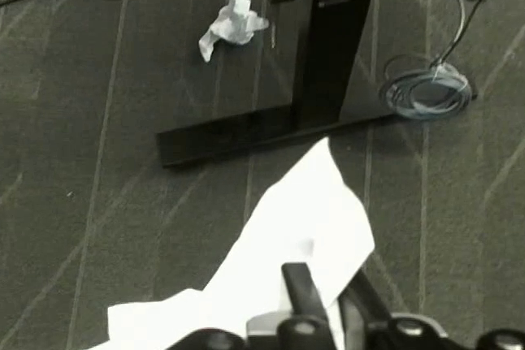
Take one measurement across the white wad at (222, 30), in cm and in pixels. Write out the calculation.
Physical size ≈ 13.5 cm
Opposite edges: (198, 47), (252, 10)
Size in pixels = √((252 - 198)² + (47 - 10)²) = 65 px
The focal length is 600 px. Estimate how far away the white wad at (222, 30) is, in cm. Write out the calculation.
Distance from the camera = focal length × physical size / size in pixels = 600 × 13.5 / 65 = 124.6 cm
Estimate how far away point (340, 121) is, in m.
1.137
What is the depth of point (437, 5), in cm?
122.9
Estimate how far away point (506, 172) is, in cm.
114.0
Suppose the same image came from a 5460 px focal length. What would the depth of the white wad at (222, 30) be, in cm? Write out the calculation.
Distance from the camera = focal length × physical size / size in pixels = 5460 × 13.5 / 65 = 1134.0 cm
